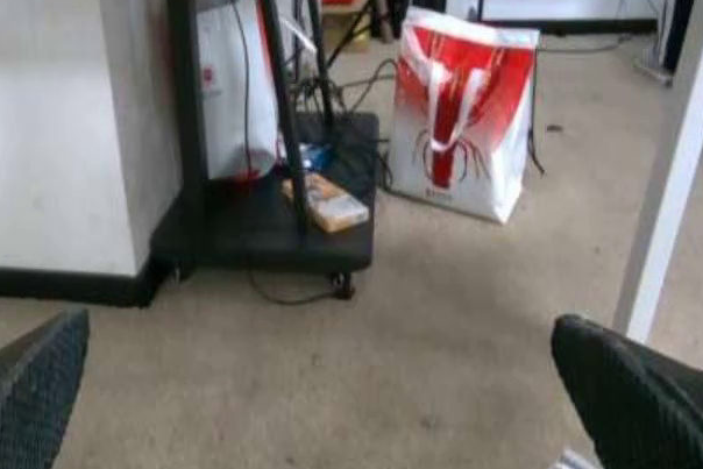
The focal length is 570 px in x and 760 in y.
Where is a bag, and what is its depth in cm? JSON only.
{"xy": [463, 75], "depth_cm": 117.1}
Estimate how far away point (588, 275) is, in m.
1.074
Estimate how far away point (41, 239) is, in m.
1.035
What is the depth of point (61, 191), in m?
0.989
